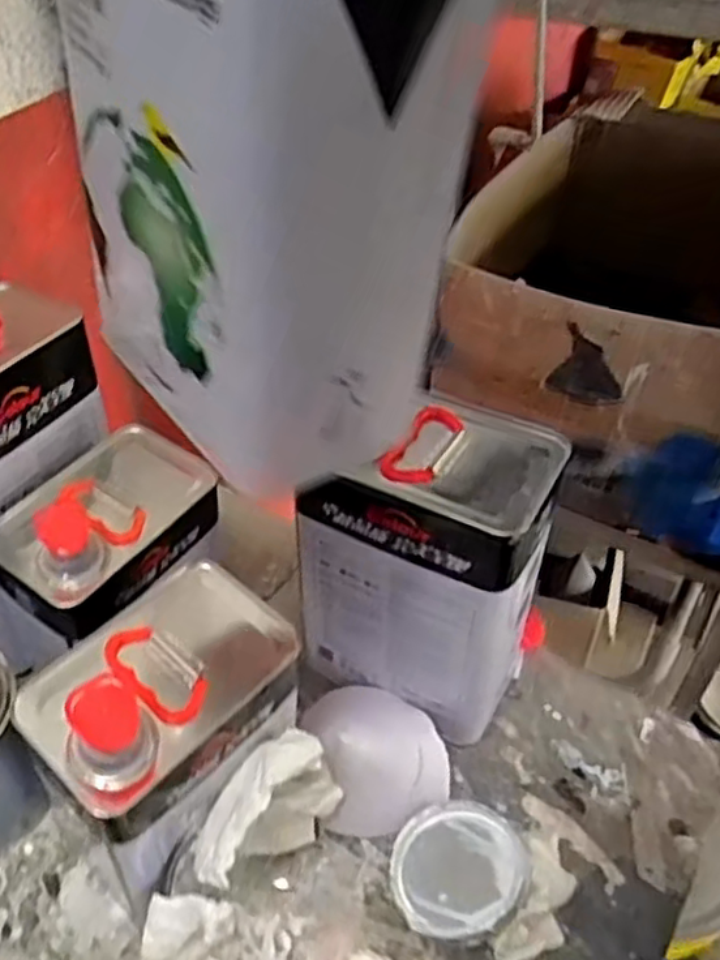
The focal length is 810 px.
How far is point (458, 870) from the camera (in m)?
0.57
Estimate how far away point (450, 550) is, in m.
0.57
